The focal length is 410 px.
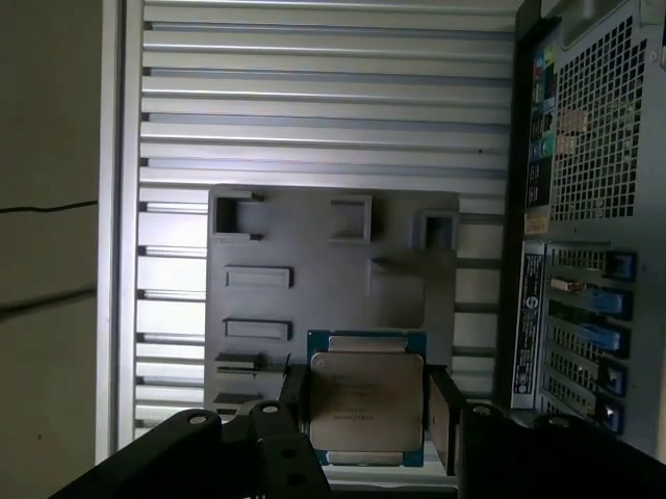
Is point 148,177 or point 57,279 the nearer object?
point 148,177

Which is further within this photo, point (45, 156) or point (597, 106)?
point (45, 156)

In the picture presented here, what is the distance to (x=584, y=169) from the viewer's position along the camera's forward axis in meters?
0.26

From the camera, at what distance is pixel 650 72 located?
204 mm

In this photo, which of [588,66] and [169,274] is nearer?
[588,66]

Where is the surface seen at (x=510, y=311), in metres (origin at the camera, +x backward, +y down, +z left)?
(-0.348, 0.048, -0.150)

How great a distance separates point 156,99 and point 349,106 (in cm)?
17.0

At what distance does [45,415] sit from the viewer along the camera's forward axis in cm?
121.8

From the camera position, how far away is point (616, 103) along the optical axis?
0.23m

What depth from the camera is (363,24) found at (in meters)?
0.35

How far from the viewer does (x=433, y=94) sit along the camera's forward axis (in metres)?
0.35

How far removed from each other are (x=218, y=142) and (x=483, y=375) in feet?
1.03

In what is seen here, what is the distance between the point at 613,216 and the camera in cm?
22.9

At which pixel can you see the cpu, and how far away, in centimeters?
(365, 387), 15.5 centimeters

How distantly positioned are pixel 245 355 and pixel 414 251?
0.17 m

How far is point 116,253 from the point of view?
0.37 metres

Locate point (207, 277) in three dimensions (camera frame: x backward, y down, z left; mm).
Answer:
(-360, 20, 111)

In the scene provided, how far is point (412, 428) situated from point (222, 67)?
333mm
